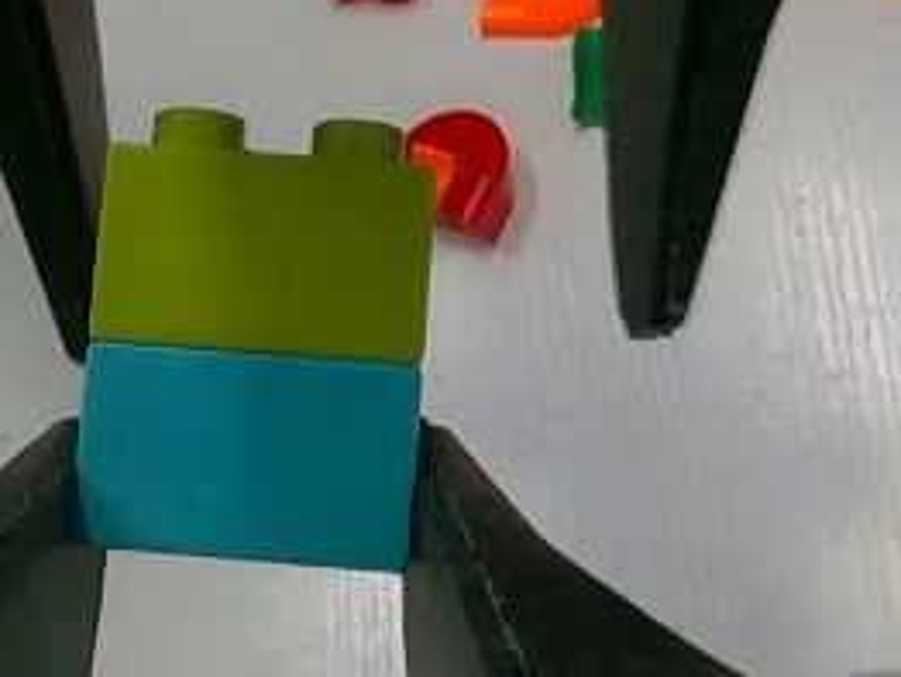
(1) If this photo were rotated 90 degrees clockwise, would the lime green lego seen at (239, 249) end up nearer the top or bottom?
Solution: top
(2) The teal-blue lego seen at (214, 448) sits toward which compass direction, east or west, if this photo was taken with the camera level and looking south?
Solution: east
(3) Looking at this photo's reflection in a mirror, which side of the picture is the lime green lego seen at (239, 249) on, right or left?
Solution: right
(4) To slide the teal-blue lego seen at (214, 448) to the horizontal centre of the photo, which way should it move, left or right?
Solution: right
